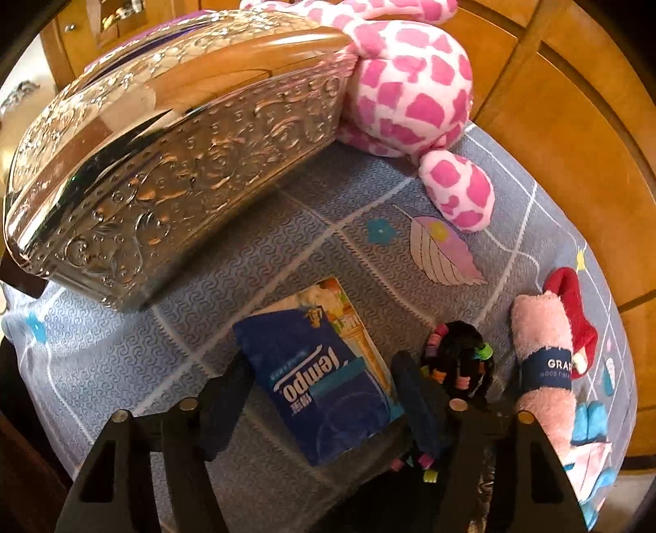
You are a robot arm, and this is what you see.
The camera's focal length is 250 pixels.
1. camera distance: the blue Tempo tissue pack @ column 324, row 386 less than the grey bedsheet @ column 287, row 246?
Yes.
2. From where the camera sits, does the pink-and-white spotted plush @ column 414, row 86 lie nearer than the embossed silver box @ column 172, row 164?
No.
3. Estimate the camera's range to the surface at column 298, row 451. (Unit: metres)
0.108 metres.
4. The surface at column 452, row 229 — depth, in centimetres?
16.4 centimetres.
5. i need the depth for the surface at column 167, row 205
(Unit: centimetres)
7.9 centimetres.
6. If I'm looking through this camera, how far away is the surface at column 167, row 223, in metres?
0.086 metres.
